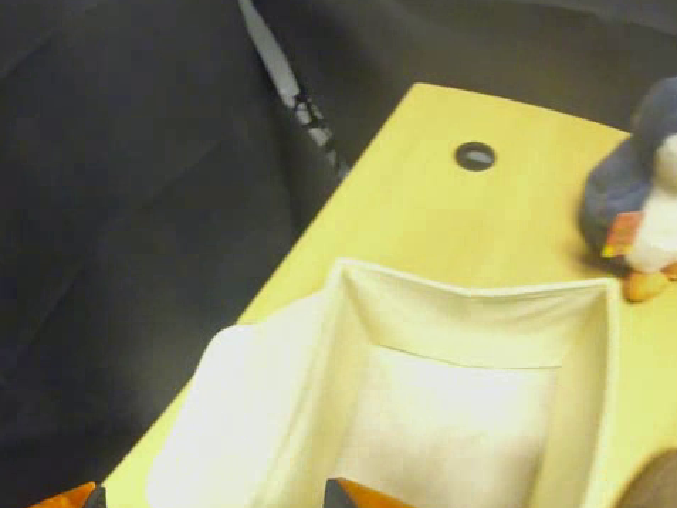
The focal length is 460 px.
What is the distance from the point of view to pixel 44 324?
2.177ft

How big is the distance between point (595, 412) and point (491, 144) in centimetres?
44.2

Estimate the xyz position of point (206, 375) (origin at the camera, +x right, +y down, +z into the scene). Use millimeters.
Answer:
(-140, 151, 472)

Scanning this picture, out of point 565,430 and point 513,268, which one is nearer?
point 565,430

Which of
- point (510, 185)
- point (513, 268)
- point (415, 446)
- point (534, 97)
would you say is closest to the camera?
point (415, 446)

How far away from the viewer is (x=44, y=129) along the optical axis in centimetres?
56.7

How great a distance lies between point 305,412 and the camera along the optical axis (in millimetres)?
279

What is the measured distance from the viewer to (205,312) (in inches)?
37.97

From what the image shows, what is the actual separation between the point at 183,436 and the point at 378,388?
213 millimetres

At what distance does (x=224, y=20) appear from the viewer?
74.6 centimetres

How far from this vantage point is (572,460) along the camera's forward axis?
25.1 centimetres

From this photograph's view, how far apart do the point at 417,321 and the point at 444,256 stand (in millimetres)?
170

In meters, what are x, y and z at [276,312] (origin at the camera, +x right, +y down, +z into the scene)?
(-0.067, 0.073, 0.501)

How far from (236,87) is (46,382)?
2.415 ft

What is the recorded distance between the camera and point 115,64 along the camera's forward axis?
621 mm

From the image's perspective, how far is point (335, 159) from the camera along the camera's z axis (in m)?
1.179

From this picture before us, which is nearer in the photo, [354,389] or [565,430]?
[565,430]
